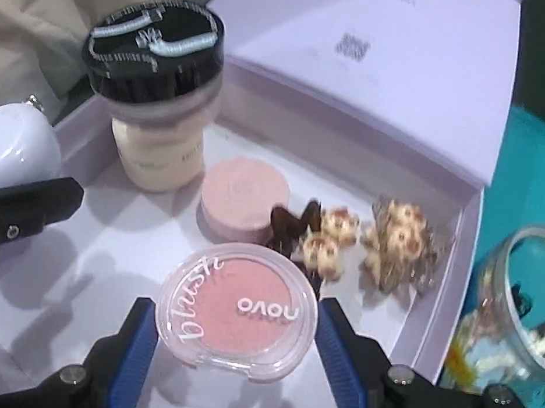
[request] State whether the black-lidded jar lies to the right or left of the pink round puck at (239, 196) as seen in the image.
A) right
B) left
[reply] B
[request] the move from the pink round puck at (239, 196) to the blush compact at (236, 308) in camera left/right, up/down, forward/back?
A) 0.2 centimetres left, 4.1 centimetres down, 7.9 centimetres back
B) 0.2 centimetres left, 4.1 centimetres up, 7.9 centimetres back
[reply] A
[request] Compared with 2 centimetres, is the blush compact wider?
A) Yes
B) No
[reply] A
[request] On screen, must the pink round puck move down or up to reach the black-lidded jar?
A) down
B) up
[reply] B
